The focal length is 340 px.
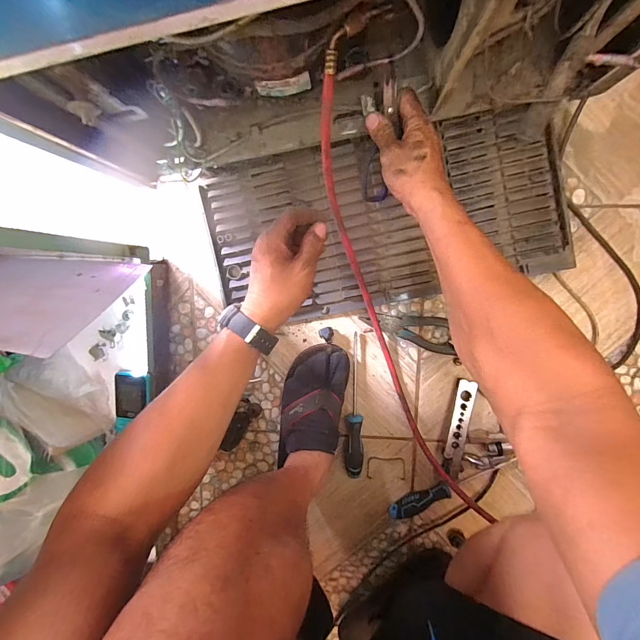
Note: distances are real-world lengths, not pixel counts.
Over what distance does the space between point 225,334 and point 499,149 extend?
18.82 inches

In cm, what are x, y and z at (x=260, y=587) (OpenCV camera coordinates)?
(-4.3, 19.0, 24.0)

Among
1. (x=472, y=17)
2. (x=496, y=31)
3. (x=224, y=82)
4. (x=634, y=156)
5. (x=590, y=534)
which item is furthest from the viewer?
(x=634, y=156)

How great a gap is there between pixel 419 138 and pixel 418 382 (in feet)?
1.26

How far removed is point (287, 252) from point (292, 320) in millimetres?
236

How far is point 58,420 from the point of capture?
452mm

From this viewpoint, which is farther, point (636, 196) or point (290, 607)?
point (636, 196)

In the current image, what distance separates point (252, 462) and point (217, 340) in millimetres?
384

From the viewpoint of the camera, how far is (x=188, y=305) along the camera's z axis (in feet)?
1.99

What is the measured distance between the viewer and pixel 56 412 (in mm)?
465

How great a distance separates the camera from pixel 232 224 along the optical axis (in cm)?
56.6

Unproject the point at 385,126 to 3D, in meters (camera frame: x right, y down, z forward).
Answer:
(0.075, -0.222, 0.388)

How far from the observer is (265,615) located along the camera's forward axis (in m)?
0.23

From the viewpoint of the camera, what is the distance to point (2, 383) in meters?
0.44

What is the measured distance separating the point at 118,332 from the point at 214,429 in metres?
0.26

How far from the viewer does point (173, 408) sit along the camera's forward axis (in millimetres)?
323

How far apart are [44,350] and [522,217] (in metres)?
0.63

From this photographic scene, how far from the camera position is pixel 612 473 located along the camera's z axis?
21.3 centimetres

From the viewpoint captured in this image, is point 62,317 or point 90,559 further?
point 62,317

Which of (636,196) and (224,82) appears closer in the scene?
(224,82)

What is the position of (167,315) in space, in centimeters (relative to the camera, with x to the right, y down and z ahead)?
(-27.4, -0.8, 60.6)

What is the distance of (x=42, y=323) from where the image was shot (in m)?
0.35

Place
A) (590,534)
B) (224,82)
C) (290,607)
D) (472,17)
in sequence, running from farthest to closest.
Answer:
1. (224,82)
2. (472,17)
3. (290,607)
4. (590,534)
